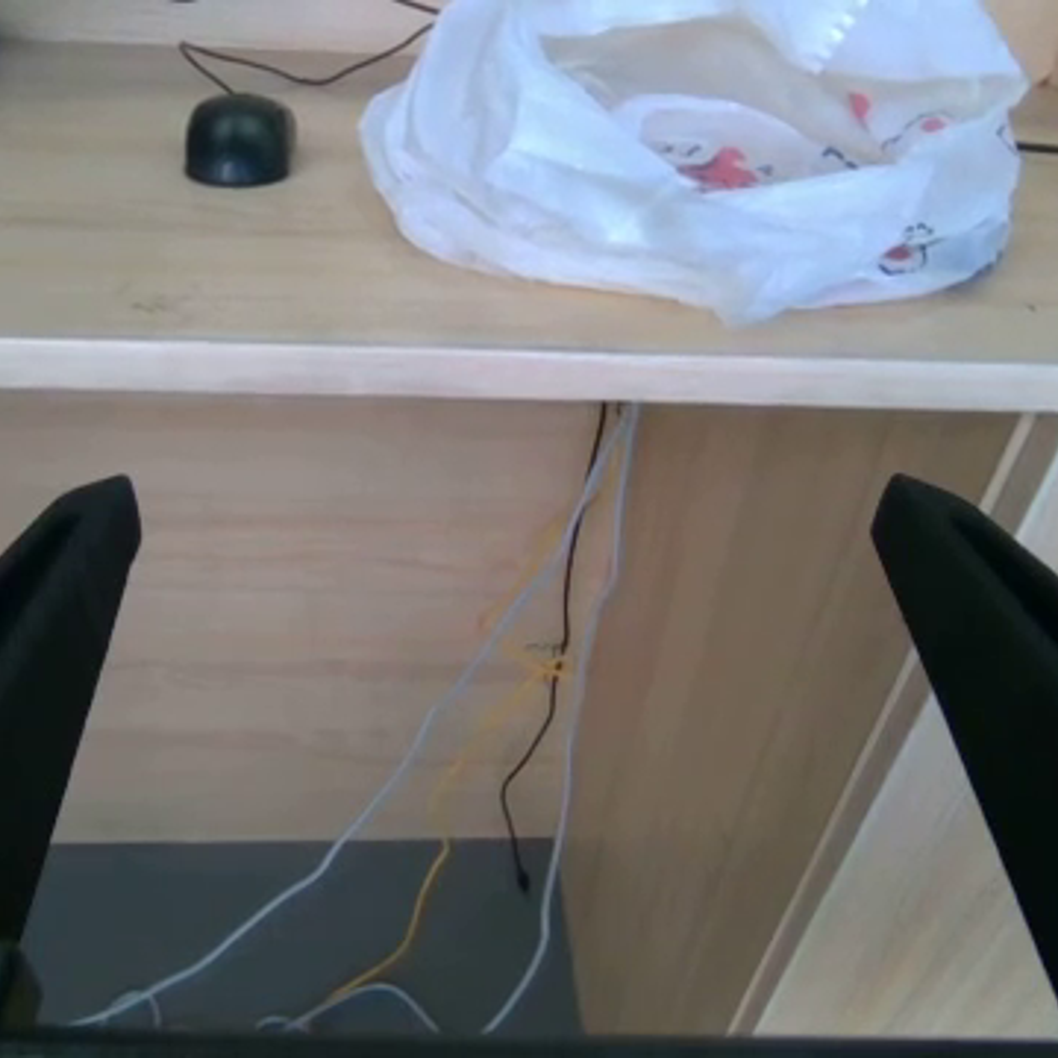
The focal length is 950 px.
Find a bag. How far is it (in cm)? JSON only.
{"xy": [742, 157], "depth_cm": 47.4}
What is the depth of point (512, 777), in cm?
111.8
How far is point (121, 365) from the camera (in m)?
0.32
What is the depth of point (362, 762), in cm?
111.8
